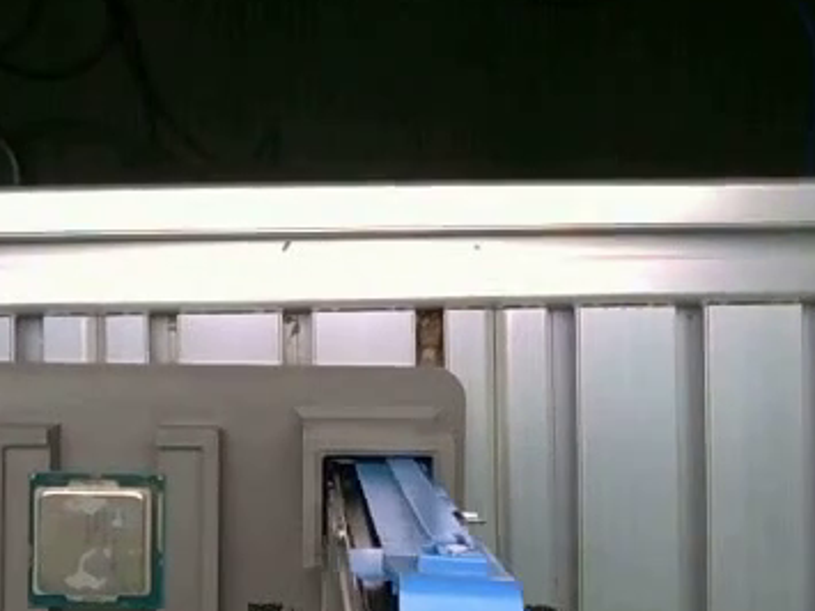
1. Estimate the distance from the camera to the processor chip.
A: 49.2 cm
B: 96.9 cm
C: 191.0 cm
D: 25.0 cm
D
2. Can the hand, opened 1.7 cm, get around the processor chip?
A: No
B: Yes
A
